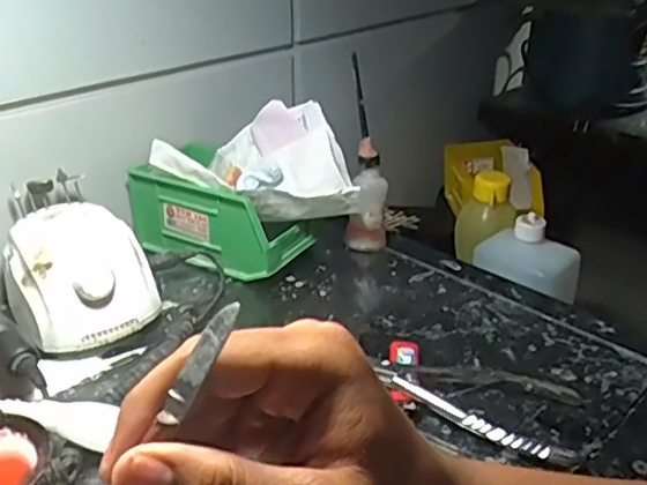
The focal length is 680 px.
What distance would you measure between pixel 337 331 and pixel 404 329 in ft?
1.10

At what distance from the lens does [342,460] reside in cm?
23.0

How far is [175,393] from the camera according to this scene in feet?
0.74

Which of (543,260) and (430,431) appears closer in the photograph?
(430,431)

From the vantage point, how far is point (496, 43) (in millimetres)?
1105

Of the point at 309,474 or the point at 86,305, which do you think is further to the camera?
the point at 86,305

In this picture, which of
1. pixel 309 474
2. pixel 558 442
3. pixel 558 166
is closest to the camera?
pixel 309 474

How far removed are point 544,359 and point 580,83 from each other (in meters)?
0.59

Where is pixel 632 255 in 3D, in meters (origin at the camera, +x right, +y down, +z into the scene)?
(0.481, 0.021, 1.059)

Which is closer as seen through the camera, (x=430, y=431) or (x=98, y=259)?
(x=430, y=431)

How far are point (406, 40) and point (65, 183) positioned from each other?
0.67 metres

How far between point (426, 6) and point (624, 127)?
344 millimetres

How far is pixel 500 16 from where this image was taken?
1.09 metres

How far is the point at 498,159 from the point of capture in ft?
3.18

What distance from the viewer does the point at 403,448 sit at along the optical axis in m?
0.24

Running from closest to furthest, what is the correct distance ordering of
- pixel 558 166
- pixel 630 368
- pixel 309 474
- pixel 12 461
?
pixel 309 474 → pixel 12 461 → pixel 630 368 → pixel 558 166

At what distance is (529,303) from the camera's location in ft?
1.97

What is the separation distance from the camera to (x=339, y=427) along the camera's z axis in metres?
0.23

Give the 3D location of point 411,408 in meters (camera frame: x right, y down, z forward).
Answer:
(0.062, 0.116, 0.474)

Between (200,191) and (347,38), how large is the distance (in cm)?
60.9

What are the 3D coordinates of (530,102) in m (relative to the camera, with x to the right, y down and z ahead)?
(0.337, -0.228, 1.105)

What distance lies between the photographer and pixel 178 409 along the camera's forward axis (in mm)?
222

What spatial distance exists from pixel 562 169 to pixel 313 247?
1.965 feet
